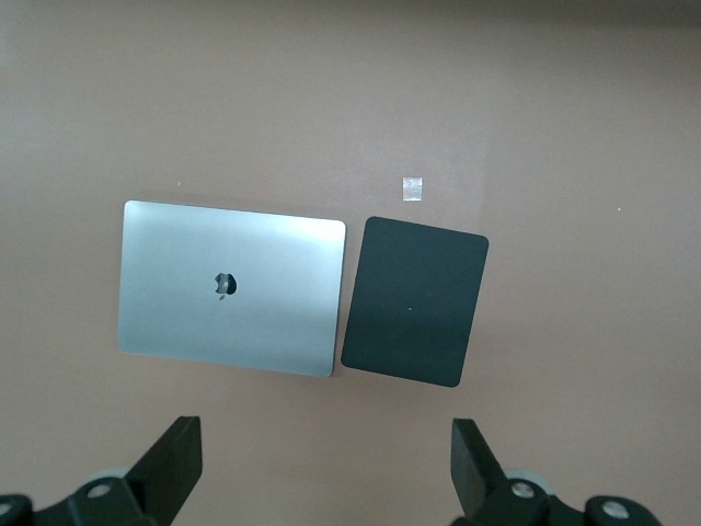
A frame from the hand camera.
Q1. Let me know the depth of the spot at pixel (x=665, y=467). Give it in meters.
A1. The depth is 0.561 meters.

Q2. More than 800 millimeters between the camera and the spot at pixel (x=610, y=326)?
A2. no

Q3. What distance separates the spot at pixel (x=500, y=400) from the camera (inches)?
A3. Looks like 22.4 inches.

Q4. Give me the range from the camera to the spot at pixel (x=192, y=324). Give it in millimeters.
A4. About 577 millimeters from the camera.

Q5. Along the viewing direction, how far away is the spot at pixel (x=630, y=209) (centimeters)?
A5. Maybe 53.7 centimeters.

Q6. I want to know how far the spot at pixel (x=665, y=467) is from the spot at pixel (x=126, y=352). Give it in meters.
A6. Just about 0.749 meters.

